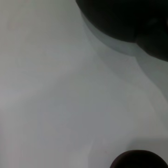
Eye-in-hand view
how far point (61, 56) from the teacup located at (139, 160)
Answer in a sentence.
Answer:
The distance of point (61, 56) from the teacup located at (139, 160) is about 119 millimeters.
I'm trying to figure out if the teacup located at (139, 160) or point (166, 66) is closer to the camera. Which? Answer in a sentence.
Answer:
Out of the teacup located at (139, 160) and point (166, 66), closest to the camera is the teacup located at (139, 160).
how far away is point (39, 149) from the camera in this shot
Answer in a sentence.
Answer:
Point (39, 149) has a depth from the camera of 186 millimeters.
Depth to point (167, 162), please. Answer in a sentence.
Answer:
Point (167, 162) is at a depth of 196 millimeters.
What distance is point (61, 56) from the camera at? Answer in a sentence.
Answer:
In camera coordinates, point (61, 56) has a depth of 209 millimeters.
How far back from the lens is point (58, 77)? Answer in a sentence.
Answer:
The image puts point (58, 77) at a depth of 203 millimeters.
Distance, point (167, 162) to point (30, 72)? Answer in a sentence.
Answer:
The actual distance between point (167, 162) and point (30, 72) is close to 152 millimeters.
